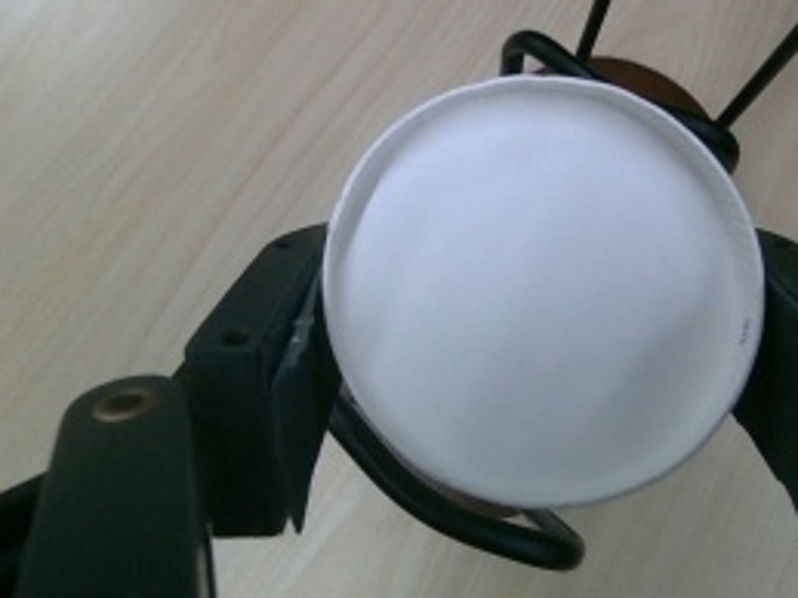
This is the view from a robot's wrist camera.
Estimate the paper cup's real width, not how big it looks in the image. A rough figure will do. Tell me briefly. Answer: The real-world width of the paper cup is close to 5 cm.
